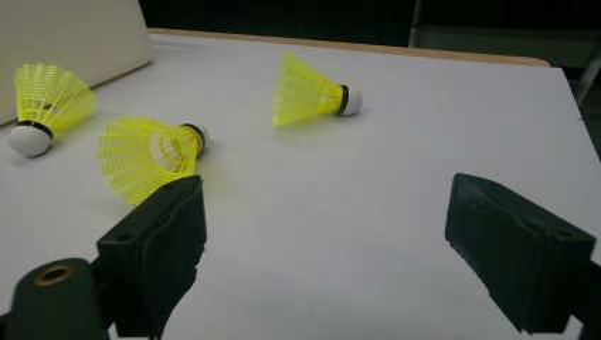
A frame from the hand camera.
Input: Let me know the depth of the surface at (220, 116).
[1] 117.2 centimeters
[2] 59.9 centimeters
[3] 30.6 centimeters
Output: 3
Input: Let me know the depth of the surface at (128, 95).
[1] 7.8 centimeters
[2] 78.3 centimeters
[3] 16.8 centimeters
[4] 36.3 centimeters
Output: 4
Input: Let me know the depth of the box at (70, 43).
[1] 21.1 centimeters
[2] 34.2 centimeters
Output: 2
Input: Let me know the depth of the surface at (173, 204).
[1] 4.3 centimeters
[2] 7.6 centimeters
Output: 2
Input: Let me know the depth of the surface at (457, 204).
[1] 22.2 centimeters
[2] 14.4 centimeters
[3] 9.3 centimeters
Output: 3
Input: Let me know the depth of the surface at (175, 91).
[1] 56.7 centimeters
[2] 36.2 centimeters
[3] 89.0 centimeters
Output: 2
